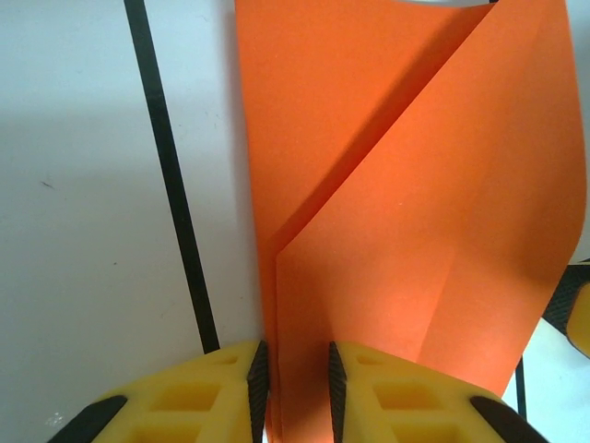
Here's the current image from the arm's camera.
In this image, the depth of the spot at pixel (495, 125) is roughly 9.7 cm.
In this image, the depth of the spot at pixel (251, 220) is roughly 9.0 cm.
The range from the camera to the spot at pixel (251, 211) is 8.9 cm.
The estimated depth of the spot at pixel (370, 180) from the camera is 8.9 cm.
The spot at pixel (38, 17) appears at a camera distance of 7.1 cm.
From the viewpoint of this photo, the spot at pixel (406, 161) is 9.1 cm away.
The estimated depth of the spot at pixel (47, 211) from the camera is 7.5 cm.
